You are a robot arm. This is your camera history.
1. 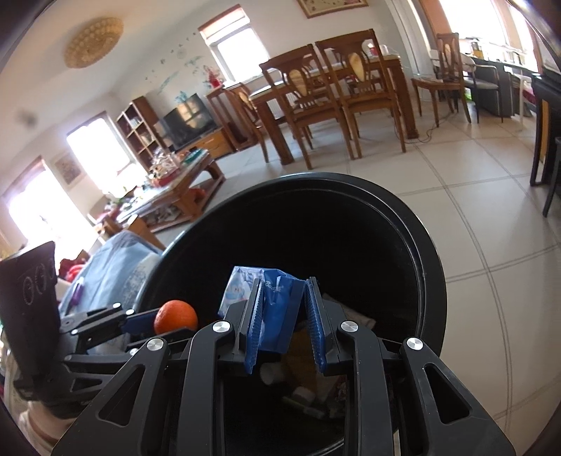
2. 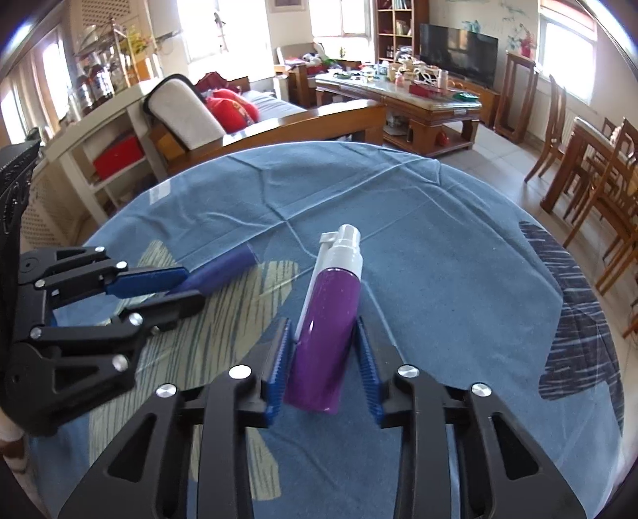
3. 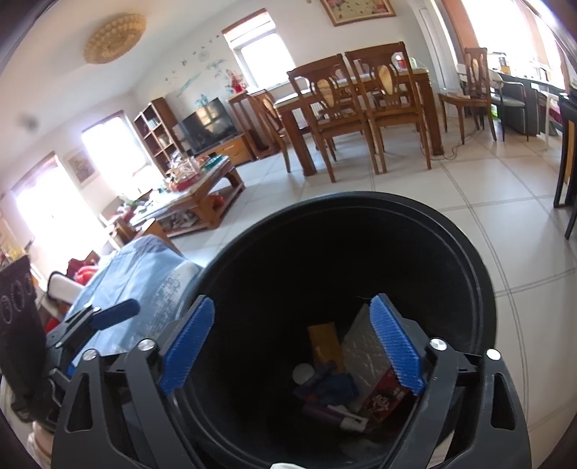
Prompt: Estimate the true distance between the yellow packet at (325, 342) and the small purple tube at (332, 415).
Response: 13.3 cm

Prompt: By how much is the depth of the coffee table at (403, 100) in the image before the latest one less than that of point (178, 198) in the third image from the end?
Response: 57.9 cm

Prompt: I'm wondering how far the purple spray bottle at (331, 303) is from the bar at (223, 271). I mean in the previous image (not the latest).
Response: 7.8 cm

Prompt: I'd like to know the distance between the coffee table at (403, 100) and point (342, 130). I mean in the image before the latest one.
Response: 88.0 cm

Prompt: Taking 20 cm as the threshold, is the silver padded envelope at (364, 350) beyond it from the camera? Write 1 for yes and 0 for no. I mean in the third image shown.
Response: 1

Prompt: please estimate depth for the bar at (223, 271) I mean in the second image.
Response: 15.1 cm

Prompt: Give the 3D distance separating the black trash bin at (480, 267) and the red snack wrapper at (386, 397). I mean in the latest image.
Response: 24.6 cm

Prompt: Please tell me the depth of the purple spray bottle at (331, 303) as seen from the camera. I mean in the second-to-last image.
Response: 11.3 cm

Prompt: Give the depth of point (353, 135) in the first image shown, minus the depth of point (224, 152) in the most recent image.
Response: -175.2 cm

